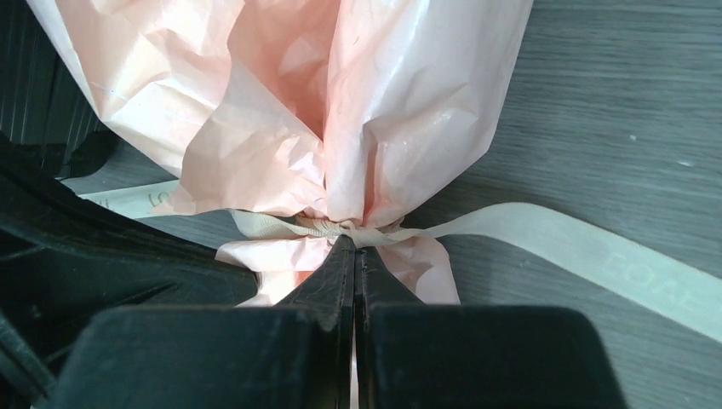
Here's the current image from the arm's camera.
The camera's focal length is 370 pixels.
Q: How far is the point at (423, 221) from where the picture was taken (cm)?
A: It's roughly 19.5 centimetres from the lens.
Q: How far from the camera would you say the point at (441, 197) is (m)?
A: About 0.190 metres from the camera.
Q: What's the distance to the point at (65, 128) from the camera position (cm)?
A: That's 23.0 centimetres.
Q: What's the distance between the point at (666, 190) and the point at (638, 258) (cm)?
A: Estimated: 3.1 centimetres.
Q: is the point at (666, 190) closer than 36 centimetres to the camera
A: Yes
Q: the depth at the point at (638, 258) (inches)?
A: It's about 6.4 inches away.
